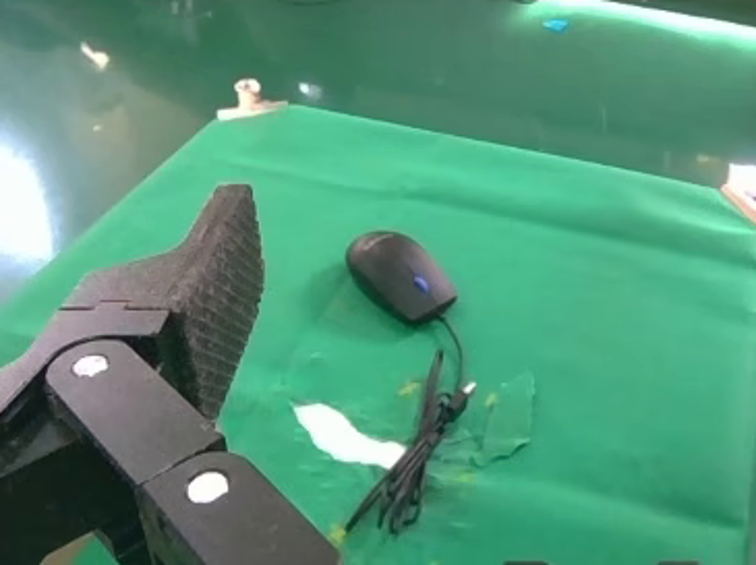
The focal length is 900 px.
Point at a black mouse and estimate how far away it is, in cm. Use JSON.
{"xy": [404, 272], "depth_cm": 70.9}
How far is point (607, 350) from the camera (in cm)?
67.6
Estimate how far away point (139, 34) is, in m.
2.804
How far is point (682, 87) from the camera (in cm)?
256.4
